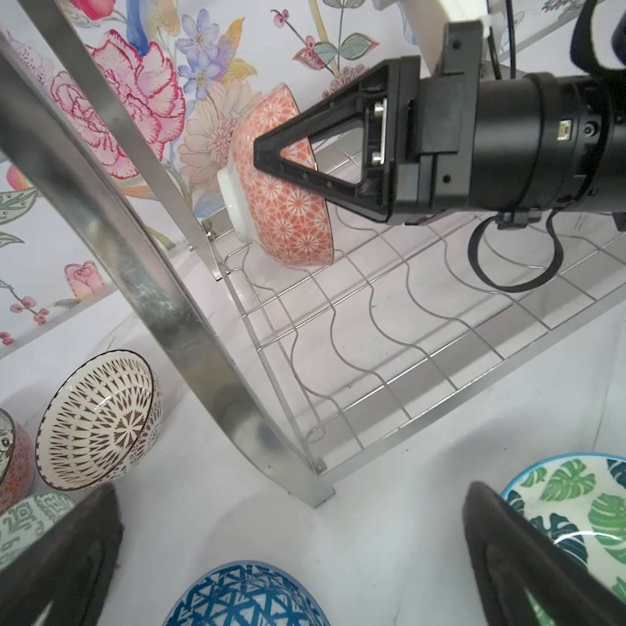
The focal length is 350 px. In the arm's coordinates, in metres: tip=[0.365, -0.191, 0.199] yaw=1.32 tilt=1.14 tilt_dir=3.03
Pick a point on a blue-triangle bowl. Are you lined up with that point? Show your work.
Blue-triangle bowl: at (246, 596)
Going straight down, the gripper lands at: (371, 558)
Offset right in the picture: about -0.079 m
Offset up in the picture: about -0.018 m
Picture right, in the arm's axes = (cos(yaw), sin(yaw)) = (cos(1.32), sin(1.32)) = (0.248, 0.969)
Picture up, in the arm's axes = (-sin(yaw), cos(yaw)) = (-0.969, 0.248)
Move = offset right * picture right + offset up * picture up = -0.079 * (0.248, 0.969) + (-0.018) * (-0.969, 0.248) = (-0.002, -0.081) m
Goal = tip + move = (0.365, -0.191) + (-0.002, -0.081) = (0.363, -0.272) m
Length of the move = sqrt((-0.002)^2 + (-0.081)^2) = 0.081 m
Lined up (within 0.02 m)? 0.081 >= 0.02, so no
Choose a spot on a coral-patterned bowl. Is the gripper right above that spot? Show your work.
Coral-patterned bowl: at (285, 217)
Going straight down, the gripper lands at: (371, 558)
Offset right in the picture: about -0.011 m
Offset up in the picture: about 0.149 m
Picture right, in the arm's axes = (cos(yaw), sin(yaw)) = (cos(1.32), sin(1.32)) = (0.248, 0.969)
Picture up, in the arm's axes = (-sin(yaw), cos(yaw)) = (-0.969, 0.248)
Move = offset right * picture right + offset up * picture up = -0.011 * (0.248, 0.969) + 0.149 * (-0.969, 0.248) = (-0.147, 0.026) m
Goal = tip + move = (0.365, -0.191) + (-0.147, 0.026) = (0.218, -0.165) m
Length of the move = sqrt((-0.147)^2 + 0.026^2) = 0.149 m
Lined up (within 0.02 m)? 0.149 >= 0.02, so no
